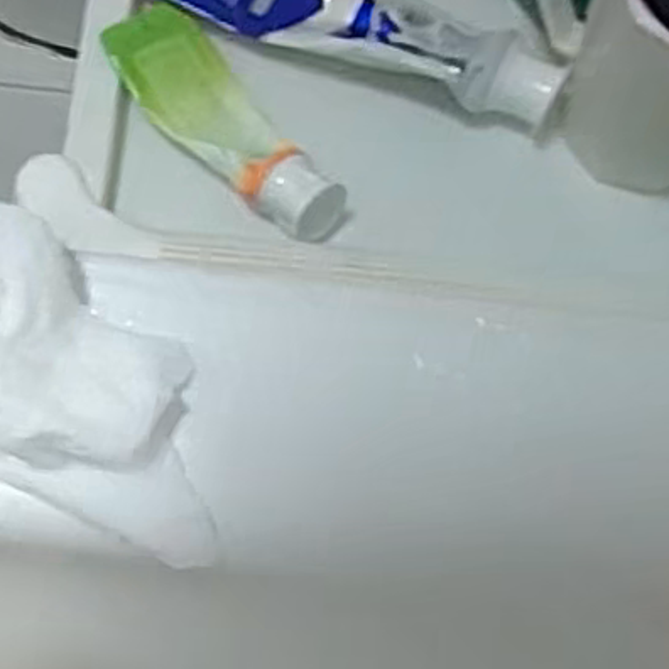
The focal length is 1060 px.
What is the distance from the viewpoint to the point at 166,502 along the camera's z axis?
311 mm

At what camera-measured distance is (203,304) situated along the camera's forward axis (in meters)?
0.322

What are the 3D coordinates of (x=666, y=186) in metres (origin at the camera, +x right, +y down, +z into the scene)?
(0.136, -0.060, 0.471)

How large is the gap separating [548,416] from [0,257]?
0.174 meters

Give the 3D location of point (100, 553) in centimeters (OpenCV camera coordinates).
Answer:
(-7.2, 6.7, 31.6)

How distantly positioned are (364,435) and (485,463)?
0.040 meters

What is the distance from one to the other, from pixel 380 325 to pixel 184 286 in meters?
0.061

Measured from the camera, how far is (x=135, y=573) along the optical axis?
0.330m

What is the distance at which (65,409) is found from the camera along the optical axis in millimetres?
285

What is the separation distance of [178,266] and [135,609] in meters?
0.114

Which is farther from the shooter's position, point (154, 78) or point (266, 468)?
point (154, 78)

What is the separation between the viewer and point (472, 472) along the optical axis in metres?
0.340

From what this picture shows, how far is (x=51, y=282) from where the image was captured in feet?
0.999

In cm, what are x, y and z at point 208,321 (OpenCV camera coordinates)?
(-3.8, -0.4, 32.1)

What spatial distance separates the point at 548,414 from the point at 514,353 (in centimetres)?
2.3

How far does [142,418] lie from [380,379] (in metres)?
0.078

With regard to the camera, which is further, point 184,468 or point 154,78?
point 154,78

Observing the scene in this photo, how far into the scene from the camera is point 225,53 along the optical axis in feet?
1.534

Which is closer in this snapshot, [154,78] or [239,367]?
[239,367]

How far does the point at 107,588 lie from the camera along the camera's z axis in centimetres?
33.7

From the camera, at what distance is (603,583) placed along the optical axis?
321mm
